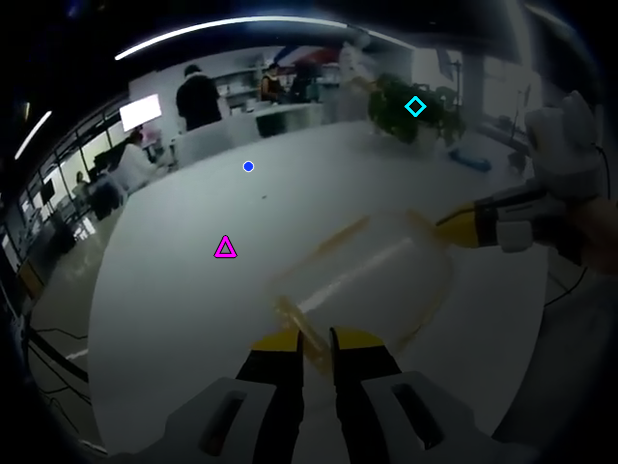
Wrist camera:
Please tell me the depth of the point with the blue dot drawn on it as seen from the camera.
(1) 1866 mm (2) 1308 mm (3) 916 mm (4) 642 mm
4

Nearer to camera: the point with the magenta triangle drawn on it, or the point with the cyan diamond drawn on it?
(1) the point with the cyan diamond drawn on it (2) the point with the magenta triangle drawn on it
2

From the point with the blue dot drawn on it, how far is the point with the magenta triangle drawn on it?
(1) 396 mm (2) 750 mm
1

